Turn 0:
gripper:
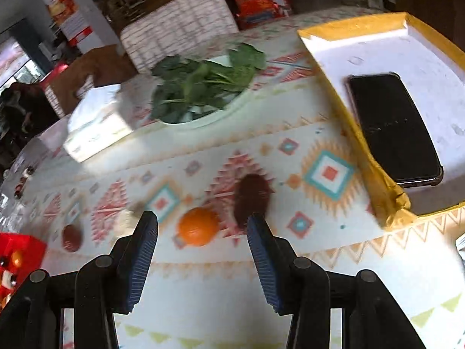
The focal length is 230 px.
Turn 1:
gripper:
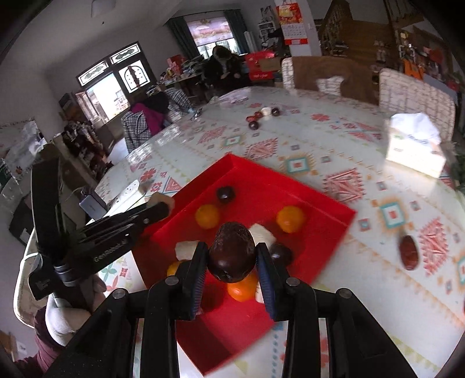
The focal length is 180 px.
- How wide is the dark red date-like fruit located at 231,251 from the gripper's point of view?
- That'd be about 3.1 centimeters.
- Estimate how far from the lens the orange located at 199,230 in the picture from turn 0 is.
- I'd estimate 18.8 centimeters.
